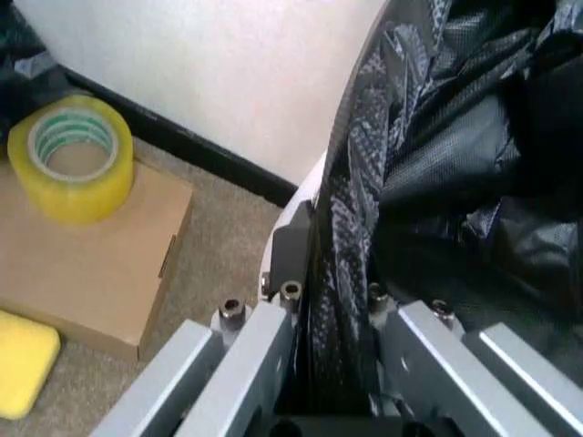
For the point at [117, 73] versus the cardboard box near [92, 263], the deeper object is the point at [117, 73].
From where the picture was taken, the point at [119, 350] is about 35 centimetres away.
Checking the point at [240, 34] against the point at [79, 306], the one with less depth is the point at [79, 306].
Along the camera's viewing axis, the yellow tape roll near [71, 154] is 38 centimetres out.
